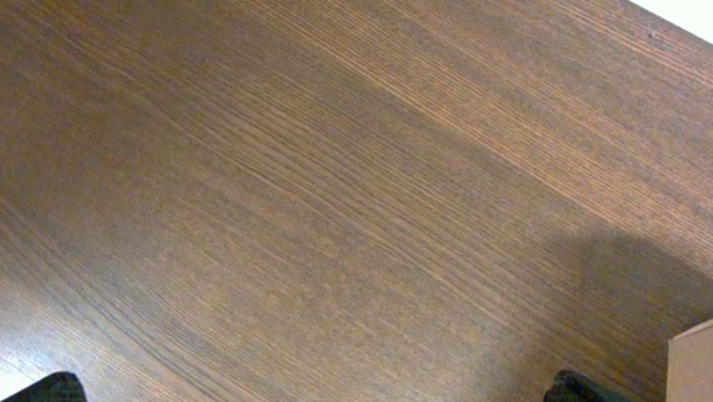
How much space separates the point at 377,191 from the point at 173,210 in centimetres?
15.8

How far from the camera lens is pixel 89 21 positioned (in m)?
0.373

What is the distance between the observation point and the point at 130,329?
35.0 cm

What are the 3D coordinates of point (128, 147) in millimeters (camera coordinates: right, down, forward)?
(-180, -42, 364)

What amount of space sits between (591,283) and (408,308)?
13.5 centimetres

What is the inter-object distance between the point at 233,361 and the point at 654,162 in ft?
1.137

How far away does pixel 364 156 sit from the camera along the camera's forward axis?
363mm

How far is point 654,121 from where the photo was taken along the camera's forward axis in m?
0.366

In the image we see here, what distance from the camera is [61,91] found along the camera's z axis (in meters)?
0.368

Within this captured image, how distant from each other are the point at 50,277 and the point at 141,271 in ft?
0.249

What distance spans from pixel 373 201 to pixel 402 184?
2.5cm

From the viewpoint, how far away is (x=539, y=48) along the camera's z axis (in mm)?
371

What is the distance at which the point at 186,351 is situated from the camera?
1.145 ft

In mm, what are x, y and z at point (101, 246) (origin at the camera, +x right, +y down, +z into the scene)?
(-201, 36, 356)

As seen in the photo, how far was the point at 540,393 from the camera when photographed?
0.347 m

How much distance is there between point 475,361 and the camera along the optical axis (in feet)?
1.145

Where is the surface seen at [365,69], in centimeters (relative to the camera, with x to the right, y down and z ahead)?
(0.7, -10.0, 36.9)

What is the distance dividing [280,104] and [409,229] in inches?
5.43

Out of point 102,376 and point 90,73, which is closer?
point 102,376
